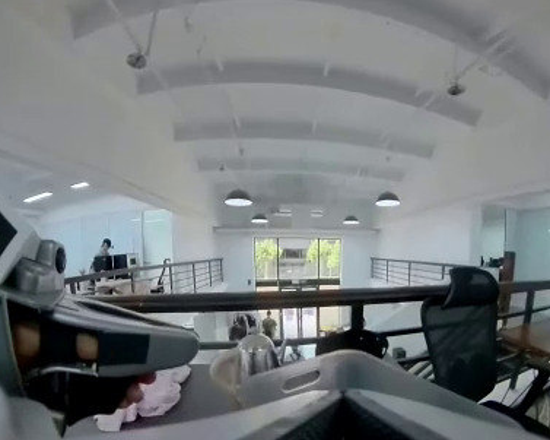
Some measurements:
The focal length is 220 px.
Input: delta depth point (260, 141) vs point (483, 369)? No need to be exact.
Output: 4.4 metres.
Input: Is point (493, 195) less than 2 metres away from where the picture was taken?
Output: No.
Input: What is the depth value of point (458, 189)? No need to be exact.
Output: 3.4 metres.
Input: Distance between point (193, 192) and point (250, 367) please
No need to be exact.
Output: 5.7 metres.
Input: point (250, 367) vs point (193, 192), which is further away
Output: Point (193, 192).
